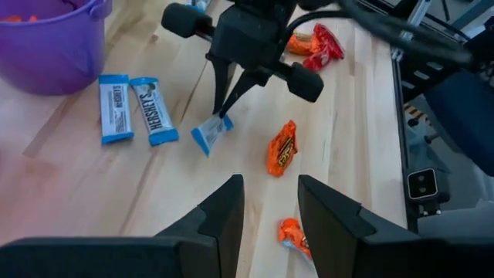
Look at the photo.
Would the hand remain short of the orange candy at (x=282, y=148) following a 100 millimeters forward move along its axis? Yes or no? yes
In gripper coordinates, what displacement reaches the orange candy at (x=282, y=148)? 32 millimeters right / 65 millimeters down / 207 millimeters forward
